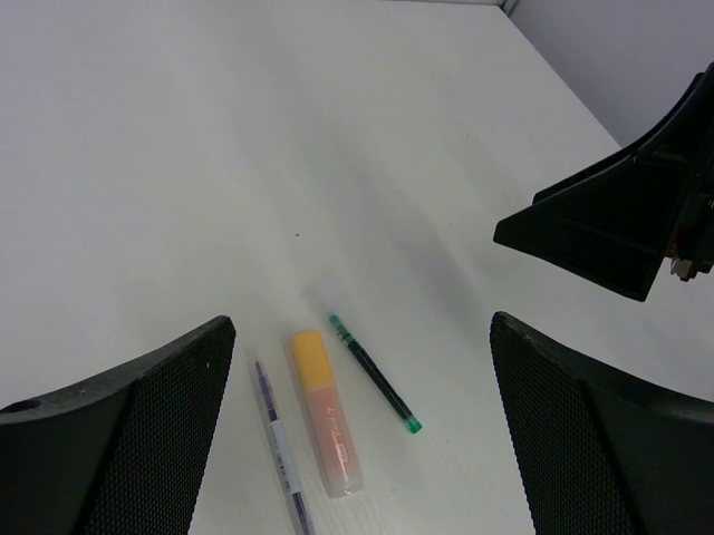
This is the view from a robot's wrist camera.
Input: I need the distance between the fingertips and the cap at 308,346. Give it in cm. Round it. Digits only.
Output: 19
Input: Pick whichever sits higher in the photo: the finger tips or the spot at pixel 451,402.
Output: the finger tips
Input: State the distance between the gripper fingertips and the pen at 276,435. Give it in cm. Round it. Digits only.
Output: 19
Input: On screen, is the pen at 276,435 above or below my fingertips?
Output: below
